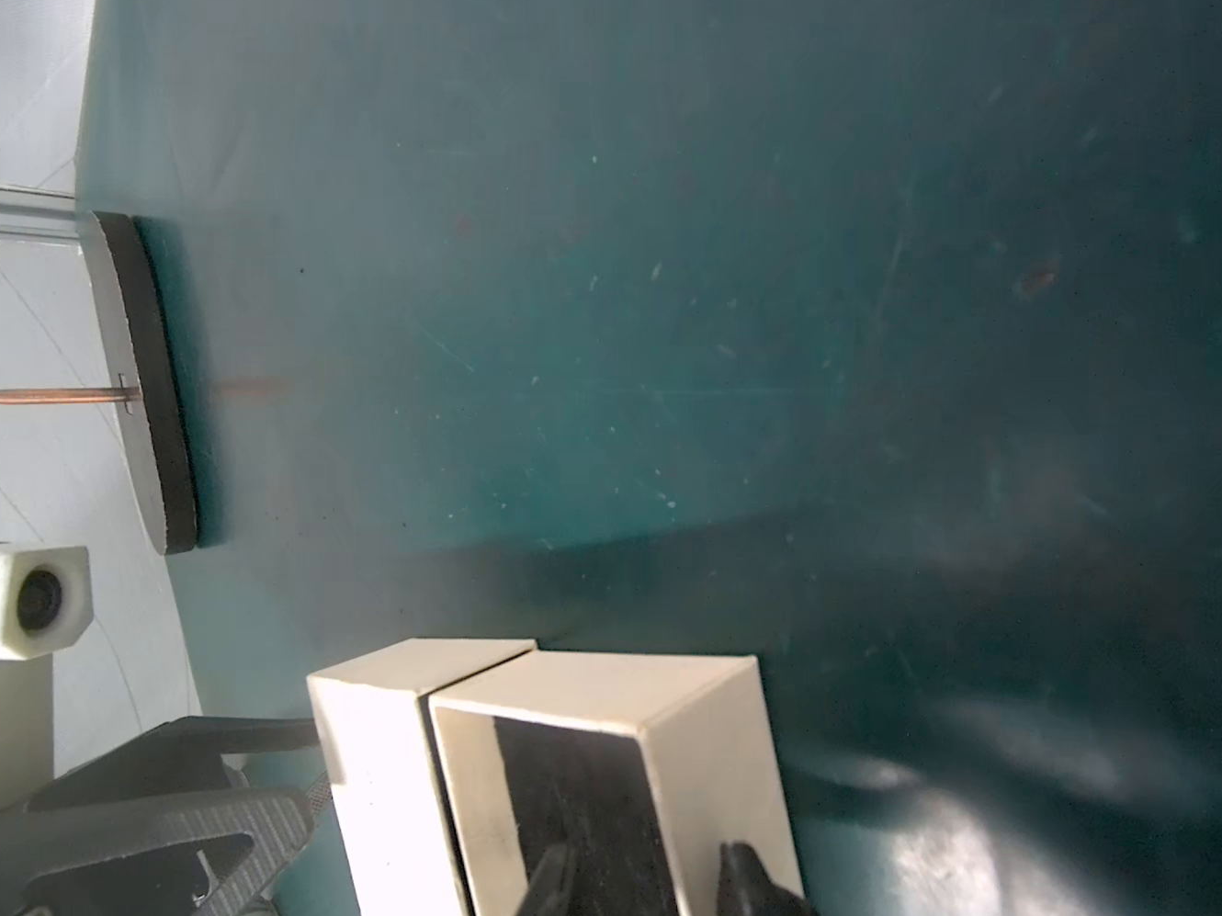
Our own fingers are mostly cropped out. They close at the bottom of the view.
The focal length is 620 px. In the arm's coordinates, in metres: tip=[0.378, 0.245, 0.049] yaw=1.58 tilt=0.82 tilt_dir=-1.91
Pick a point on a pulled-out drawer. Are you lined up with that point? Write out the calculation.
Pulled-out drawer: at (730, 757)
Spot straight below the gripper: (679, 850)
Offset right in the picture ≈ 0.000 m
Offset up in the picture ≈ 0.010 m
Picture right, in the arm's axes = (cos(yaw), sin(yaw)) = (cos(1.58), sin(1.58)) = (-0.009, 1.000)
Picture up, in the arm's axes = (-sin(yaw), cos(yaw)) = (-1.000, -0.009)
Move = offset right · picture right + offset up · picture up = 0.000 · (-0.009, 1.000) + 0.010 · (-1.000, -0.009) = (-0.010, 0.000) m
Goal = tip + move = (0.378, 0.245) + (-0.010, 0.000) = (0.368, 0.245) m
Length of the move = √((-0.010)² + 0.000²) = 0.010 m
Lined up (within 0.02 m)? 0.010 < 0.02, so yes
